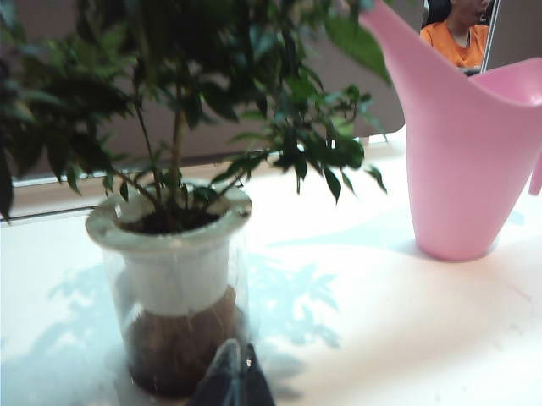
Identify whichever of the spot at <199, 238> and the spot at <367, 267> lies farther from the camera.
the spot at <367, 267>
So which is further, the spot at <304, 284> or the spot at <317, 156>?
the spot at <304, 284>
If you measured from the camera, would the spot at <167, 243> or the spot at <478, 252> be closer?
the spot at <167, 243>
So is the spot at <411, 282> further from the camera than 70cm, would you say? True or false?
false
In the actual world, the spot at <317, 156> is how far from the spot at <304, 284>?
~21.2cm
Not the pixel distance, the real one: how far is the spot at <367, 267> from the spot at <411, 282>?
~4.9cm
